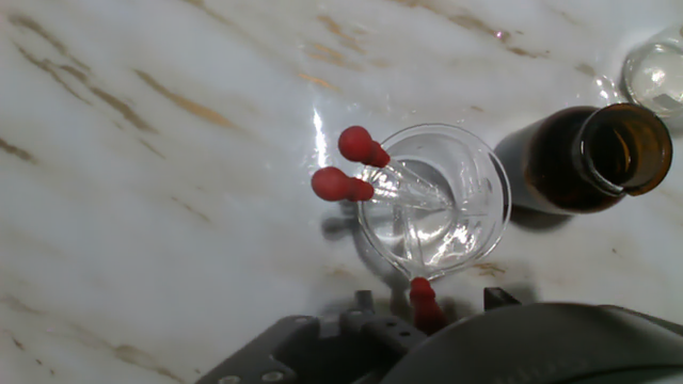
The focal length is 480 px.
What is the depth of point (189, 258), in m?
0.30
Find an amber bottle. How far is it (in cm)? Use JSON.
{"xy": [587, 158], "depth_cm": 21.4}
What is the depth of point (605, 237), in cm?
31.7
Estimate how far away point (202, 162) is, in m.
0.31
